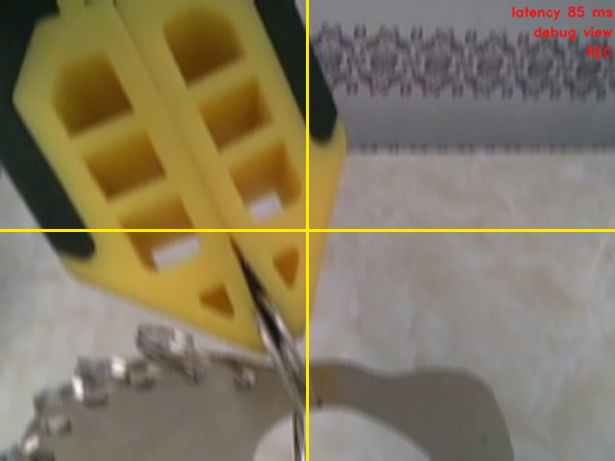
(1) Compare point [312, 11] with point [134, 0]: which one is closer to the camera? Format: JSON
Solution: {"value": "point [134, 0]"}
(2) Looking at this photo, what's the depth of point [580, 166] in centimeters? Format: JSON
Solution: {"value_cm": 64.7}
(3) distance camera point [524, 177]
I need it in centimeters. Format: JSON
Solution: {"value_cm": 61.7}
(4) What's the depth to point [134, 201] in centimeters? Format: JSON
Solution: {"value_cm": 9.5}
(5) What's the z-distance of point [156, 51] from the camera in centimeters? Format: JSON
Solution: {"value_cm": 9.3}
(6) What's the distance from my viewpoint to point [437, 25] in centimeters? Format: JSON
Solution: {"value_cm": 63.6}
